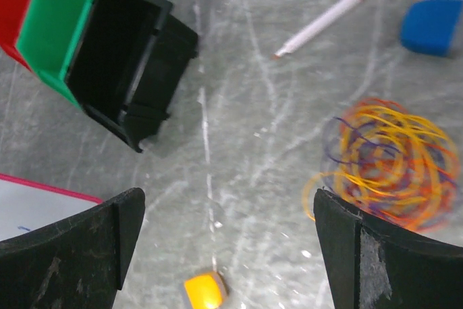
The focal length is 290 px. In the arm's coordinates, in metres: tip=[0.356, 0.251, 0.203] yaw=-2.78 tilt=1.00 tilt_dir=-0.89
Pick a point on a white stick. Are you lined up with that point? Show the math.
White stick: at (320, 21)
Where the gripper would land, going straight down: (310, 186)
Gap right in the picture ≈ 0.016 m
Gap up in the picture ≈ 0.176 m
Picture right, in the arm's axes = (cos(yaw), sin(yaw)) = (cos(-2.78), sin(-2.78)) = (-0.935, -0.354)
Picture up, in the arm's axes = (-sin(yaw), cos(yaw)) = (0.354, -0.935)
Move = gap right × picture right + gap up × picture up = 0.016 × (-0.935, -0.354) + 0.176 × (0.354, -0.935) = (0.047, -0.170) m
Target = tip + move = (0.356, 0.251) + (0.047, -0.170) = (0.403, 0.081) m
Length of the move = √(0.047² + (-0.170)²) = 0.176 m
Lined up (within 0.02 m)? 0.176 ≥ 0.02, so no
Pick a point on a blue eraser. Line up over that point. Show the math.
Blue eraser: at (431, 19)
Where the gripper would land, going straight down: (310, 186)
Gap right in the picture ≈ 0.115 m
Gap up in the picture ≈ 0.150 m
Picture right, in the arm's axes = (cos(yaw), sin(yaw)) = (cos(-2.78), sin(-2.78)) = (-0.935, -0.354)
Picture up, in the arm's axes = (-sin(yaw), cos(yaw)) = (0.354, -0.935)
Move = gap right × picture right + gap up × picture up = 0.115 × (-0.935, -0.354) + 0.150 × (0.354, -0.935) = (-0.054, -0.181) m
Target = tip + move = (0.356, 0.251) + (-0.054, -0.181) = (0.302, 0.070) m
Length of the move = √((-0.054)² + (-0.181)²) = 0.189 m
Lined up already (within 0.02 m)? 0.189 ≥ 0.02, so no
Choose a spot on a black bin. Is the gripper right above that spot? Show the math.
Black bin: at (153, 45)
Where the gripper would land, going straight down: (310, 186)
Gap right in the picture ≈ -0.147 m
Gap up in the picture ≈ 0.151 m
Picture right, in the arm's axes = (cos(yaw), sin(yaw)) = (cos(-2.78), sin(-2.78)) = (-0.935, -0.354)
Picture up, in the arm's axes = (-sin(yaw), cos(yaw)) = (0.354, -0.935)
Move = gap right × picture right + gap up × picture up = -0.147 × (-0.935, -0.354) + 0.151 × (0.354, -0.935) = (0.191, -0.089) m
Target = tip + move = (0.356, 0.251) + (0.191, -0.089) = (0.547, 0.162) m
Length of the move = √(0.191² + (-0.089)²) = 0.211 m
Lined up (within 0.02 m)? 0.211 ≥ 0.02, so no
